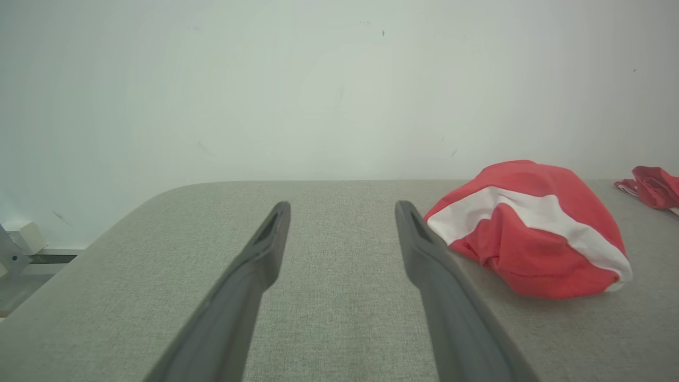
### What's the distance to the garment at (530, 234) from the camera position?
~203 mm

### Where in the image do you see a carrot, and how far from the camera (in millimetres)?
No carrot in view

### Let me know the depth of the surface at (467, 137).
~596 mm

